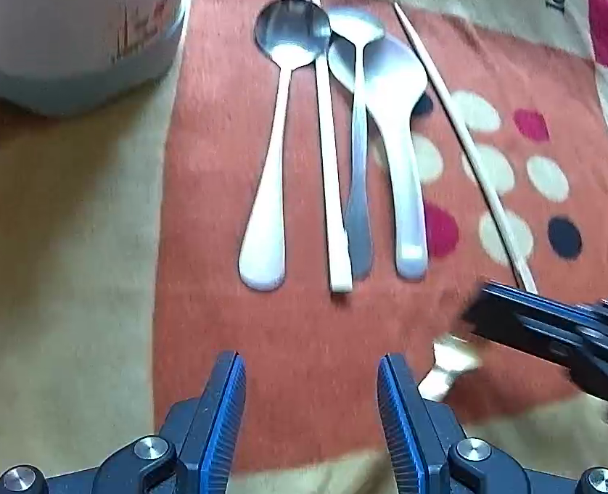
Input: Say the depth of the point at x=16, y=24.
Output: 12.4 centimeters.
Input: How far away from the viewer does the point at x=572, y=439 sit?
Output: 18.4 centimeters.
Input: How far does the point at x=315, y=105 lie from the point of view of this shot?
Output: 21.3 centimeters.
